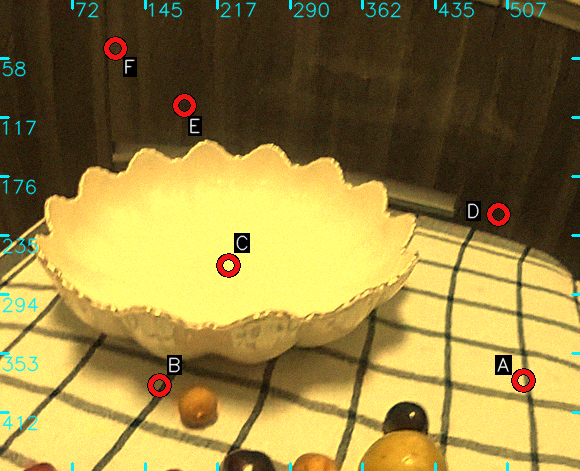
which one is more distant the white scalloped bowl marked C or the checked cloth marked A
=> The more distant is the white scalloped bowl.
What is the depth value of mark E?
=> Maybe 31.6 inches.
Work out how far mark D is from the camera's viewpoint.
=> I'd estimate 29.6 inches.
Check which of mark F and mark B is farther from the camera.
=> Farther: mark F
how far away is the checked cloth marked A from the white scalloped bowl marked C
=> approx 9.9 inches
